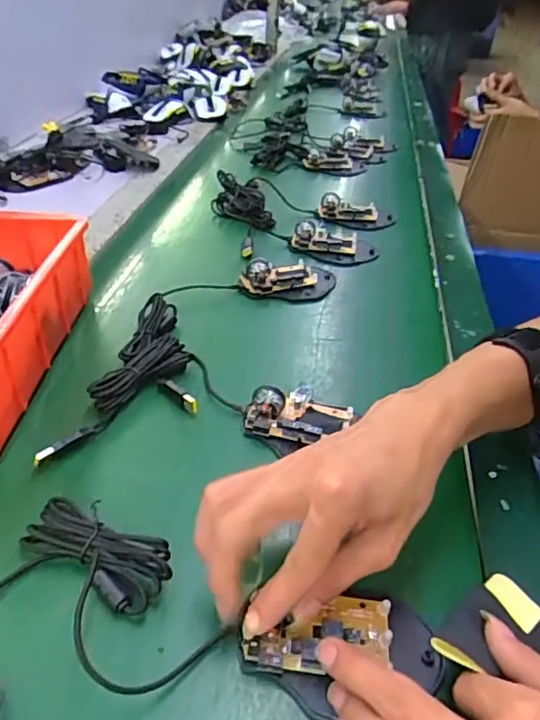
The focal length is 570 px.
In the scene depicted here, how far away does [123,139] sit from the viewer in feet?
3.25

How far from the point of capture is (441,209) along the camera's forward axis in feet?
2.73

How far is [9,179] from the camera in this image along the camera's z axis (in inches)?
32.71

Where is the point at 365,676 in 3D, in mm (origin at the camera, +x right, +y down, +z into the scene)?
(44, 148, 266)

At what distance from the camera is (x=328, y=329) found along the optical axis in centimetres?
56.6

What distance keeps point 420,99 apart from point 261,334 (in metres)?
0.99

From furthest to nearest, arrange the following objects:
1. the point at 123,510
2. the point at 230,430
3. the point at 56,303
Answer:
the point at 56,303 > the point at 230,430 > the point at 123,510

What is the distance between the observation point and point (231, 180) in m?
0.77

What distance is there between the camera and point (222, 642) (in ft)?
1.02

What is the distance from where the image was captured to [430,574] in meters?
0.37

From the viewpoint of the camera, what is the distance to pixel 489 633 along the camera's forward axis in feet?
0.94

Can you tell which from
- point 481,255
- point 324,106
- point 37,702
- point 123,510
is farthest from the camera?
point 324,106

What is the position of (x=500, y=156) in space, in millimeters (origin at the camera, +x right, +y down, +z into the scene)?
(327, -289, 806)

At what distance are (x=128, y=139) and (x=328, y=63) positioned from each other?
29.56 inches

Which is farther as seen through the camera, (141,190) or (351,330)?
(141,190)

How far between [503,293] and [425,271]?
249 mm

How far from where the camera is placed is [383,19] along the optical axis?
7.494ft

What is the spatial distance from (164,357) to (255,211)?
33.8 centimetres

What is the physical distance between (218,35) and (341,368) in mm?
1447

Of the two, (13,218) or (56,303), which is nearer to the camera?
(56,303)

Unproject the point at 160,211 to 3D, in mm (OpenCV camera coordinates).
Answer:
(-155, -211, 805)

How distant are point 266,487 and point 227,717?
0.377 feet

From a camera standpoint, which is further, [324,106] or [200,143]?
[324,106]
